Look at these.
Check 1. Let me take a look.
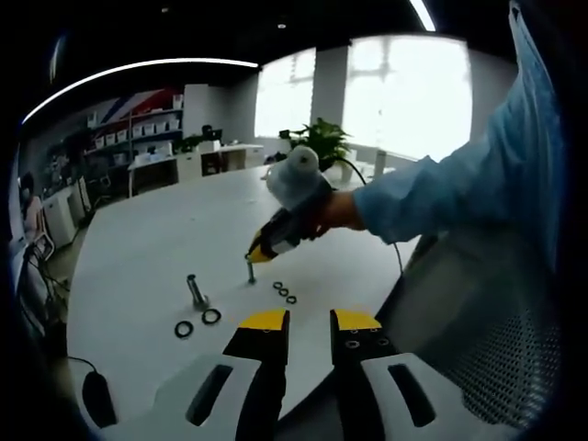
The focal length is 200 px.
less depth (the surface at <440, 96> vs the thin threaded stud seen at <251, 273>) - The thin threaded stud seen at <251, 273>.
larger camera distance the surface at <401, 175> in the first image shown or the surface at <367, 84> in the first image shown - The surface at <367, 84> in the first image shown.
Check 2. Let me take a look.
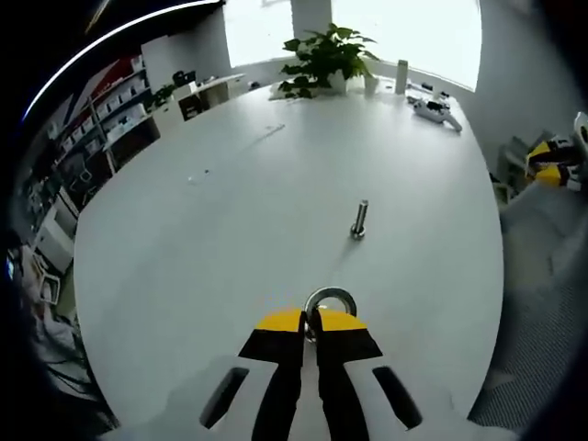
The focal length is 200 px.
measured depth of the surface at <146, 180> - 40.3 centimeters.
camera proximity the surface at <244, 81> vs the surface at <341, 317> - The surface at <341, 317>.
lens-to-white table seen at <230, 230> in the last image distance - 26.5 centimeters.
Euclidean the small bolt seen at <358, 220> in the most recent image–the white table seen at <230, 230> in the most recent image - 17.7 centimeters.
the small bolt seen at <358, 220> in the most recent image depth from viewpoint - 22.0 centimeters.
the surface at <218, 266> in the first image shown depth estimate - 38.9 centimeters.
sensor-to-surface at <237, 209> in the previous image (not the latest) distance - 66.5 centimeters.
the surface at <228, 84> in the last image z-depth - 235.4 centimeters.
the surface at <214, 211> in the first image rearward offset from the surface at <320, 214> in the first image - 37.9 centimeters.
